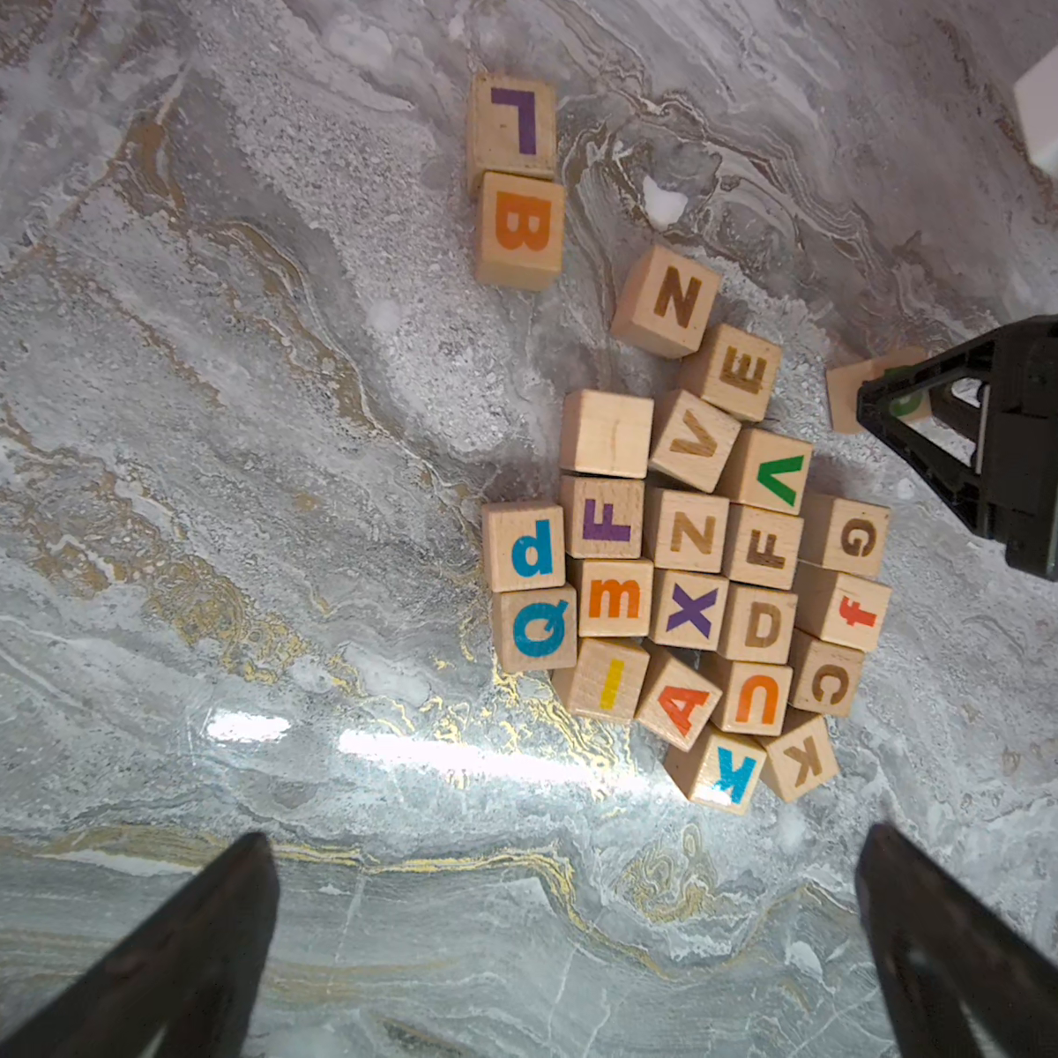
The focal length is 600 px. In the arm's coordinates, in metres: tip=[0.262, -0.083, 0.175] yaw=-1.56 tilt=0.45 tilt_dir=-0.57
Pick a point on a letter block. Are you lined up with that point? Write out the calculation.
Letter block: pixel (667, 295)
Spot straight below the gripper: (472, 609)
Offset right in the image ≈ 0.073 m
Offset up in the image ≈ 0.117 m
Image right, in the arm's axes = (cos(yaw), sin(yaw)) = (cos(-1.56), sin(-1.56)) = (0.011, -1.000)
Image up, in the arm's axes = (-sin(yaw), cos(yaw)) = (1.000, 0.011)
Move = offset right × image right + offset up × image up = 0.073 × (0.011, -1.000) + 0.117 × (1.000, 0.011) = (0.118, -0.072) m
Target = tip + move = (0.262, -0.083) + (0.118, -0.072) = (0.380, -0.155) m
Distance to move = √(0.118² + (-0.072)²) = 0.138 m
Lined up (within 0.02 m)? 0.138 ≥ 0.02, so no
